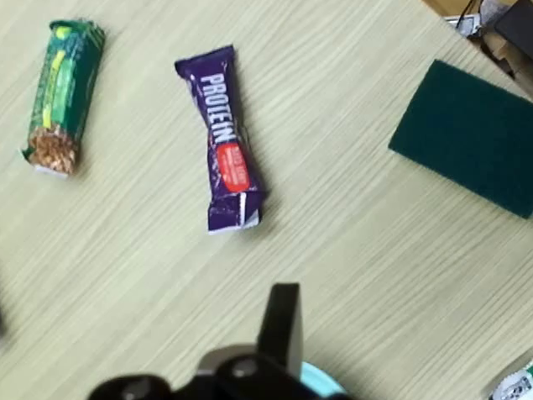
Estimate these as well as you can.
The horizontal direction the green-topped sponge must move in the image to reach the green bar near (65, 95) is left.
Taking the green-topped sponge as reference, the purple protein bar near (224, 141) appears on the left side in the photo.
